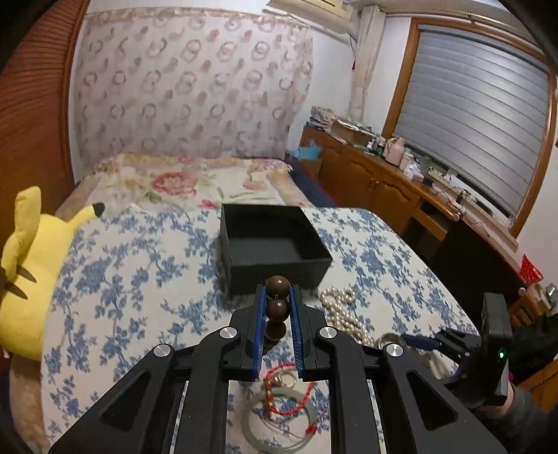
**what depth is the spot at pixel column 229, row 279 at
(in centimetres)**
Around 23.5 centimetres.

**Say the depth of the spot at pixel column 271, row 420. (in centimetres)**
Around 14.1 centimetres.

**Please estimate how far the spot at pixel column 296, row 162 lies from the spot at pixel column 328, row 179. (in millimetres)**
Around 477 millimetres.

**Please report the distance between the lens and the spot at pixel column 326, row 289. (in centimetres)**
Around 29.1 centimetres.

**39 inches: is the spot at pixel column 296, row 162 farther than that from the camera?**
Yes.

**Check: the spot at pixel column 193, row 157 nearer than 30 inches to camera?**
No.

